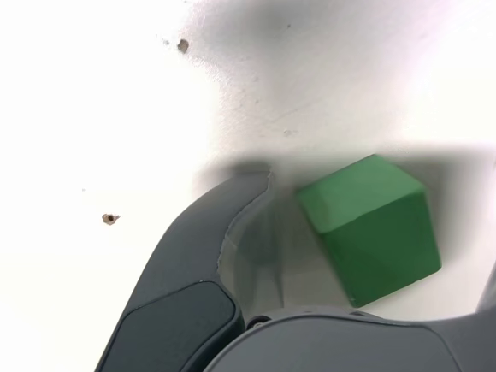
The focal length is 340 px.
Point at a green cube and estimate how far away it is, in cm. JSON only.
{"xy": [373, 227], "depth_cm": 11.5}
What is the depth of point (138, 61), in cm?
11.4
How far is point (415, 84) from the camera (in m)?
0.133
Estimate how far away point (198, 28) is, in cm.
11.3
